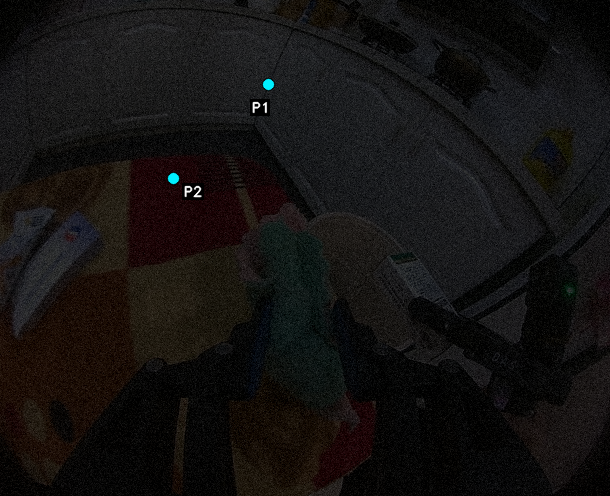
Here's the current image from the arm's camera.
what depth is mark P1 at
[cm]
108.7 cm

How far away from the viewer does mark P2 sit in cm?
23.7 cm

